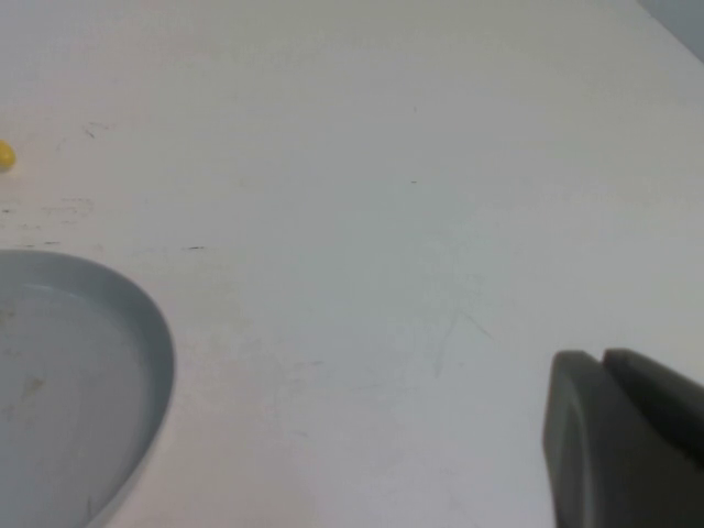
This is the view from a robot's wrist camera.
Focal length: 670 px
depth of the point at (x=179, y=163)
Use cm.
About 43.6 centimeters.
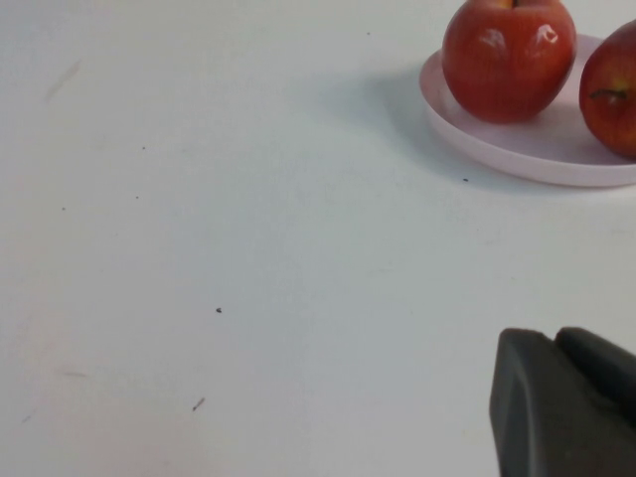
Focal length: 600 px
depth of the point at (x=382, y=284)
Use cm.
About 29.2 centimeters.
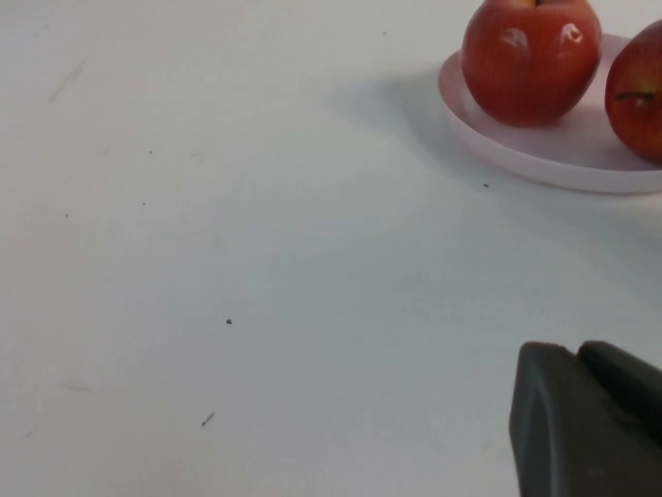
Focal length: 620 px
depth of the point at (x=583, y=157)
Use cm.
About 36.8 centimeters.
